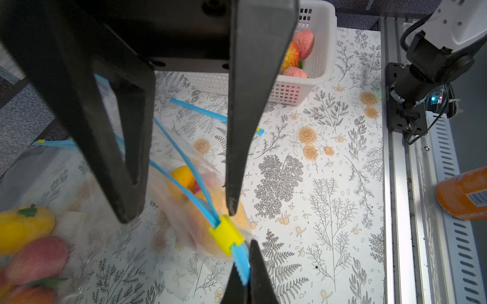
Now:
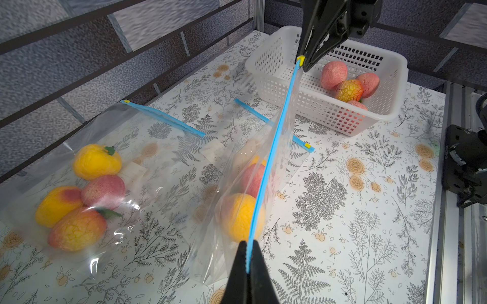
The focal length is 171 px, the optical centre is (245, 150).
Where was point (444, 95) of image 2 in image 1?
[379, 33]
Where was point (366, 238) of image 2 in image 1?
[327, 206]
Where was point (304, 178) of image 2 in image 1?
[260, 165]
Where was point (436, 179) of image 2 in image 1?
[381, 123]
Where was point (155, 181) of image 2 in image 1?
[101, 223]
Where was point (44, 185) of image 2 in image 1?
out of view
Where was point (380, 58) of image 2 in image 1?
[309, 10]
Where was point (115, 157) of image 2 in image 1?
[40, 216]
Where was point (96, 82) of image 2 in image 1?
out of view
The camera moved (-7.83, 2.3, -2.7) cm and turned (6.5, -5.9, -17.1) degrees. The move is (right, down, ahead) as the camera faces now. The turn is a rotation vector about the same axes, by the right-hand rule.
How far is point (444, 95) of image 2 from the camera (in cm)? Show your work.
Match in image 1: (379, 33)
Lens distortion: small, but non-square pixels can throw off triangulation
Depth ≈ 50.8 cm
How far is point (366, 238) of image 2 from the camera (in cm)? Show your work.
Match in image 1: (327, 206)
Lens distortion: small, but non-square pixels can throw off triangulation
Depth ≈ 30.8 cm
